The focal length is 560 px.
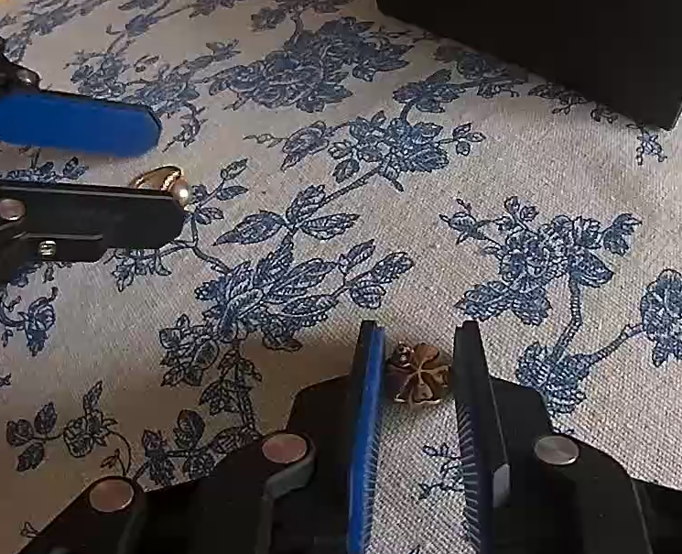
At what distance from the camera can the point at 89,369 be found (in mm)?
142

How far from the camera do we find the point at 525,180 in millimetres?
156

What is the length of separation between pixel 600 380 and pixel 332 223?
82mm

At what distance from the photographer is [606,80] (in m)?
0.16

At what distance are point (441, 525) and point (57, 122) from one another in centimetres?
15.3

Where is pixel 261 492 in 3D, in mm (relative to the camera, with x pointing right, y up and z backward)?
(-12, -31, -76)

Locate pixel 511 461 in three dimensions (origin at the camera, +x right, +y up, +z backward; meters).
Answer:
(0.025, -0.029, -0.080)

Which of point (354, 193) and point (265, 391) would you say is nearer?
point (265, 391)

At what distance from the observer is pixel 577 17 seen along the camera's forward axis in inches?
5.89

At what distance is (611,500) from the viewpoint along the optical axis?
0.07 meters

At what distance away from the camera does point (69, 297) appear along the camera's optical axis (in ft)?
0.51

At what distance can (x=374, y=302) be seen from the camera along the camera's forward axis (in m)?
0.14

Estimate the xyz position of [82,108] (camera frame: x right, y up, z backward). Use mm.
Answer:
(-81, 49, -156)

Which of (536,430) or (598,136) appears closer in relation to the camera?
(536,430)

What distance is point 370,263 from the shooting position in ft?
0.49

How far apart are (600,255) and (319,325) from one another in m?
0.08

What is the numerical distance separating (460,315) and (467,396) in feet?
0.14

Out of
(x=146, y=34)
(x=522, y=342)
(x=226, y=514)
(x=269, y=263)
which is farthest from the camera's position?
(x=146, y=34)

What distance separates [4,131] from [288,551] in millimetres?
148

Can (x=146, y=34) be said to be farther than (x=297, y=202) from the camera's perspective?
Yes

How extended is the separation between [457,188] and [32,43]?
235 mm

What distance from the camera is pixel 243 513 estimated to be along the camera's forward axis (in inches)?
2.84

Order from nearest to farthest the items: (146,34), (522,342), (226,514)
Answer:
(226,514) < (522,342) < (146,34)
